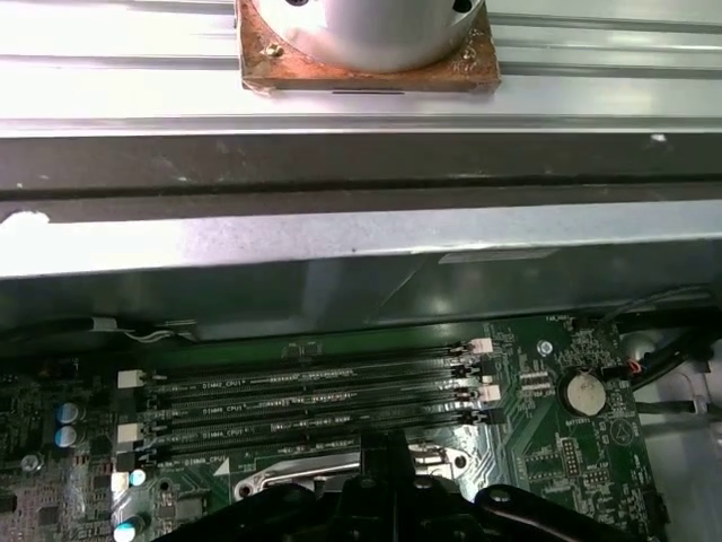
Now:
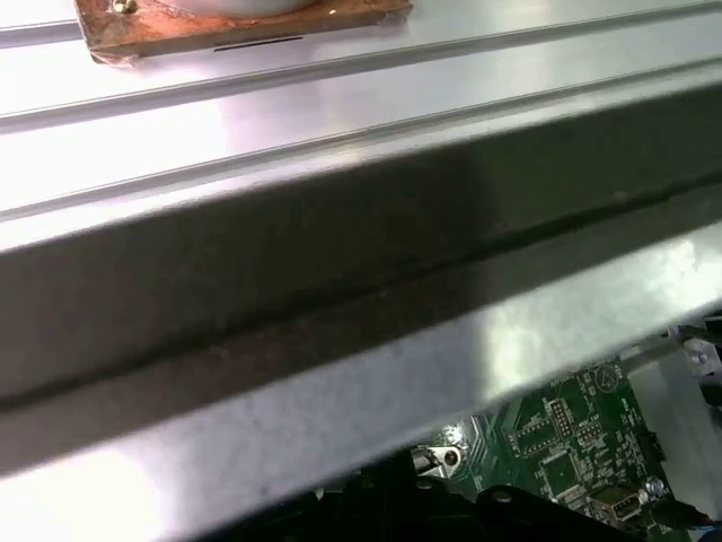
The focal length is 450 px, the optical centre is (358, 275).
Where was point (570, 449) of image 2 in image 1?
[574, 487]
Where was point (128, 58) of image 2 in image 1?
[267, 88]
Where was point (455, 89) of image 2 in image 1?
hidden
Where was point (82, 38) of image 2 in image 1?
[239, 69]
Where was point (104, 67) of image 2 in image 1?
[249, 92]
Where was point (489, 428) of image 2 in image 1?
[500, 446]
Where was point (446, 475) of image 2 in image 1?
[452, 475]
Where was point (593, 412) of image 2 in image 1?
[603, 459]
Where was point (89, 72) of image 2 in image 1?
[236, 94]
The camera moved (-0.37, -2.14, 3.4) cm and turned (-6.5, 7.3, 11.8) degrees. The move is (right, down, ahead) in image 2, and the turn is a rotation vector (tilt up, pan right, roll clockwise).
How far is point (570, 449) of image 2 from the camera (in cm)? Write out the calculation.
In image 1: (574, 487)
Lens distortion: small
Without the rotation = (574, 487) rotated by (6.5, -7.3, -11.8) degrees = (530, 381)
Disparity in y = 381 − 449 = -68 px
Pixels from centre = 381 − 275 = 106 px
Depth = (focal length × move down − pixels from centre × move ahead) / disparity = (450 × (-2.14) − 106 × 3.4) / (-68) = (-963 − 360.4) / (-68) = -1323.4 / (-68) = 19.5 cm
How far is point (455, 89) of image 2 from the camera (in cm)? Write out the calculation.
In image 1: hidden, so can't triangulate
Depth ≈ 23.9 cm
